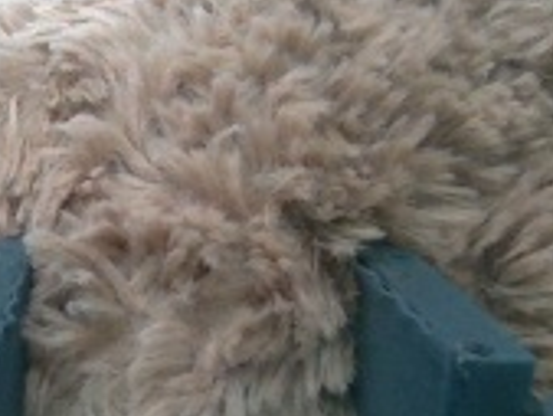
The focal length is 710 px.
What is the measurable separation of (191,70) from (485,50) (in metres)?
0.042

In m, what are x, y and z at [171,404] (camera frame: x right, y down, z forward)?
(-0.013, 0.024, 0.083)

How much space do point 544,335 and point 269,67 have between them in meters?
0.051

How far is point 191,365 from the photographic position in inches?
3.38

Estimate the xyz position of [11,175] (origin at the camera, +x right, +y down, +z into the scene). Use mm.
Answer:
(-38, -5, 97)

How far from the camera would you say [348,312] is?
93 mm

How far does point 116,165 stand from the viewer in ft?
0.313

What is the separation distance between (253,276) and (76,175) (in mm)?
28

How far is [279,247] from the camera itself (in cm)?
9.1

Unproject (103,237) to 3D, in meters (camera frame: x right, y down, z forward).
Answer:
(-0.022, 0.004, 0.089)

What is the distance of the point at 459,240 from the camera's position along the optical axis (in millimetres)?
101

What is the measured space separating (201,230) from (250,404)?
22 mm

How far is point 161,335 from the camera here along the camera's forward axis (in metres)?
0.086

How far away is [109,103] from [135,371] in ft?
0.130

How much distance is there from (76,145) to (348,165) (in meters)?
0.036

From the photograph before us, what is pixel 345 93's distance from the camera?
0.102 metres

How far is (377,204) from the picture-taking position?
0.097 meters

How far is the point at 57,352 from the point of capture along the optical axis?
84 millimetres
